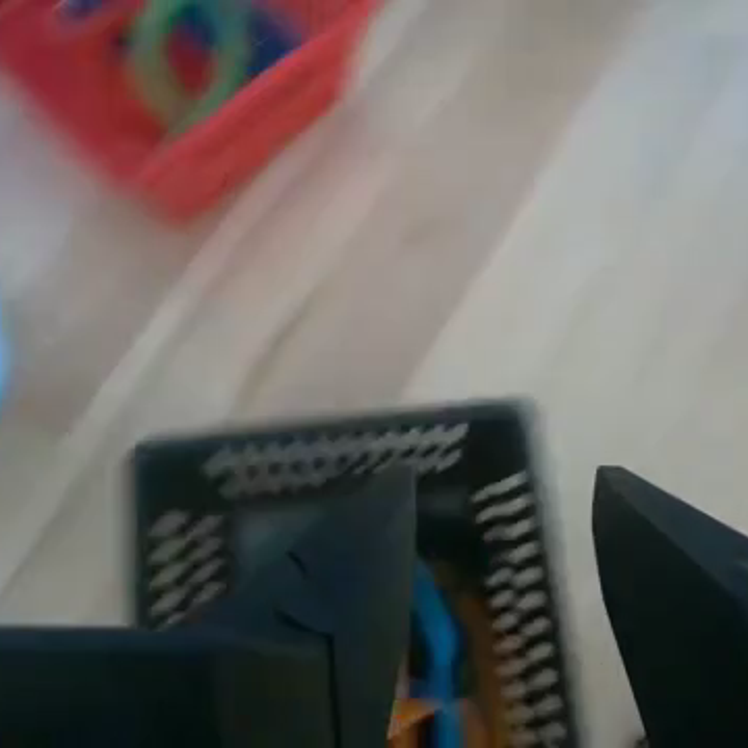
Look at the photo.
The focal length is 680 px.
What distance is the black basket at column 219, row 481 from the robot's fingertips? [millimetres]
123 millimetres
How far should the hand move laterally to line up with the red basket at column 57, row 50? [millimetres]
Left: 161 millimetres
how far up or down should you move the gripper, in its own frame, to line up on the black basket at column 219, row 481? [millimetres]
Down: 43 millimetres
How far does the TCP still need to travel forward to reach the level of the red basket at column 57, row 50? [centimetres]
19.3 centimetres
